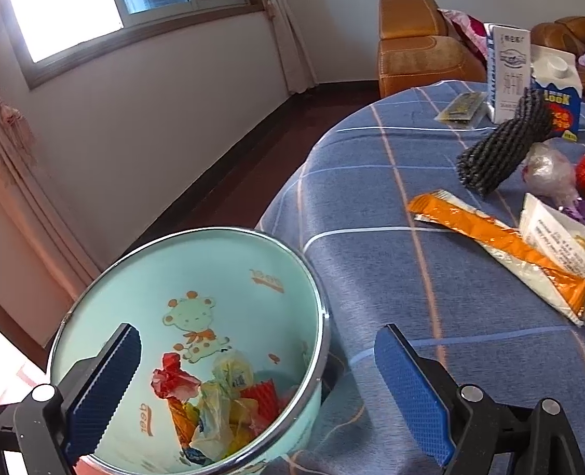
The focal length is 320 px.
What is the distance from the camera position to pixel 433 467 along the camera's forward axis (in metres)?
0.098

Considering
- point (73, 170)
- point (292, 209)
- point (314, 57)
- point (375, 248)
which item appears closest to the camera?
point (375, 248)

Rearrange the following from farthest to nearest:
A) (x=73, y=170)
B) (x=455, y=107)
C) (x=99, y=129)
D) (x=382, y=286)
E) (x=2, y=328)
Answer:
(x=99, y=129) → (x=73, y=170) → (x=2, y=328) → (x=455, y=107) → (x=382, y=286)

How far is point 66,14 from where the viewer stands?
79.1 cm

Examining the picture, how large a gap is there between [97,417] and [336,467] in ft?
0.389

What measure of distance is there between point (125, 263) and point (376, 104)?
38.8cm

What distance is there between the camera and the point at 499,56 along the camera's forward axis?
285 millimetres

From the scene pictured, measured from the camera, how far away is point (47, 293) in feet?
2.753

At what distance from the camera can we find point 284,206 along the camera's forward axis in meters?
0.319

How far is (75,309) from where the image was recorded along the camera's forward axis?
0.233 meters

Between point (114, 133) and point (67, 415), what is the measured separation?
51.12 inches

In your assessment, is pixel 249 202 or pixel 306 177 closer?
pixel 306 177

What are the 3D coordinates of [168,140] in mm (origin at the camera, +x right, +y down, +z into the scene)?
(-569, -455, 1366)

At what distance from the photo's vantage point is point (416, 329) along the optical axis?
0.149 metres

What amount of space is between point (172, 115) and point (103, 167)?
1.534 feet

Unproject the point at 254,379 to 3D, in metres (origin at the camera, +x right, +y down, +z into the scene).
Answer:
(-0.045, 0.181, 0.379)

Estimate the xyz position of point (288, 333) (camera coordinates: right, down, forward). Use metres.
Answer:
(-0.003, 0.102, 0.331)

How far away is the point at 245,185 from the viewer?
65.88 inches

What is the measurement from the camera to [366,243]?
8.26 inches

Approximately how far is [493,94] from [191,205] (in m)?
1.444

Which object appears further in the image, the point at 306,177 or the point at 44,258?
the point at 44,258

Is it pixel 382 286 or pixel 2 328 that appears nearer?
pixel 382 286

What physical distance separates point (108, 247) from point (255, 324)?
1029mm
